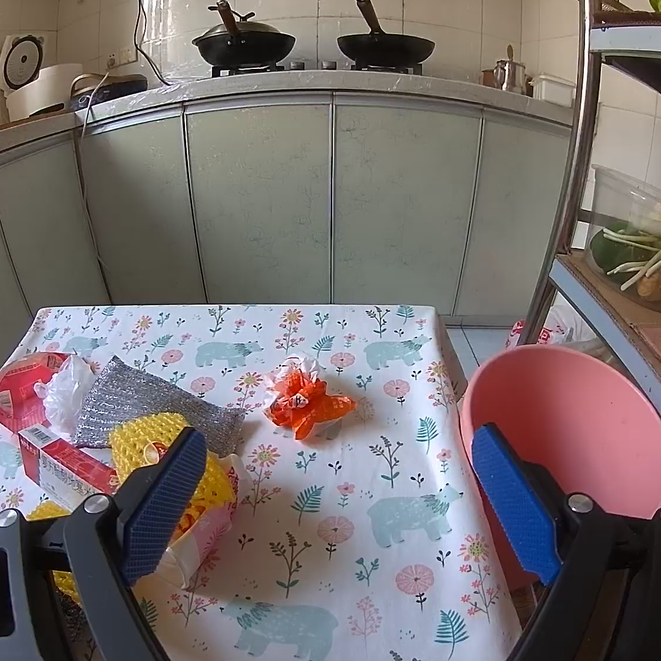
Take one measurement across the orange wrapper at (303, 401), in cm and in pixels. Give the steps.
Actual span ≈ 5.7 cm
Edge pixels: (274, 371), (324, 422)
Span in the image = √((324 − 274)² + (422 − 371)²) = 71 px
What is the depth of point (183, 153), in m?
0.847
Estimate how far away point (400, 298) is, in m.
1.129
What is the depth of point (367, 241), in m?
1.014
